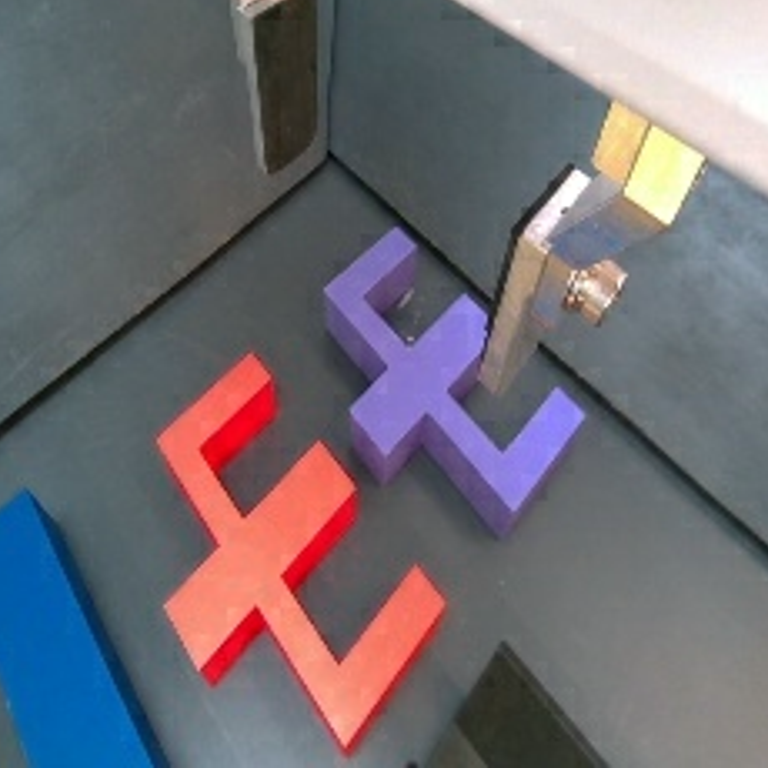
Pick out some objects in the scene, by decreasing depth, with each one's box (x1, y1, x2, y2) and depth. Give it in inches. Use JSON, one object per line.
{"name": "purple plastic block", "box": [324, 230, 584, 534], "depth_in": 11.9}
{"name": "red plastic block", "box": [160, 354, 444, 751], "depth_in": 10.0}
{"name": "yellow block", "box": [594, 104, 705, 227], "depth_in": 3.8}

